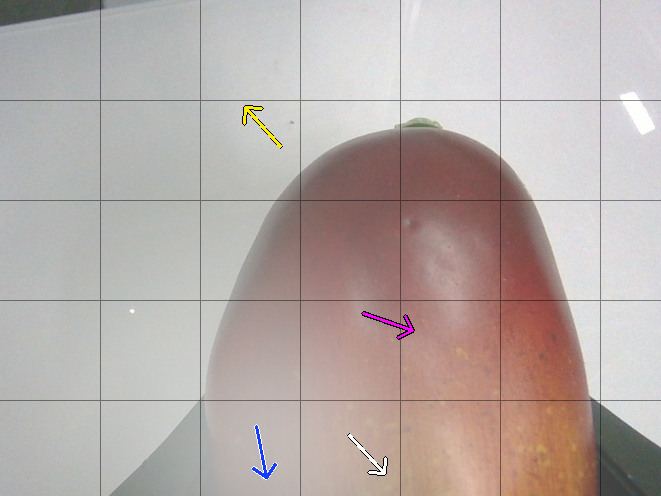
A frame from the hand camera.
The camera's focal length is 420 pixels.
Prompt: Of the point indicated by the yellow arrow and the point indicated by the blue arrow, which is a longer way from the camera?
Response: The point indicated by the yellow arrow.

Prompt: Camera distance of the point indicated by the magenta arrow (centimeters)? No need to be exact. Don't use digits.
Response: Six centimetres.

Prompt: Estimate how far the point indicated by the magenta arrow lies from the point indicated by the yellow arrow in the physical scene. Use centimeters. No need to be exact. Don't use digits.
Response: Ten centimetres.

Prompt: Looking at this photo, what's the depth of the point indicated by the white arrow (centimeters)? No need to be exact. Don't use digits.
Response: Six centimetres.

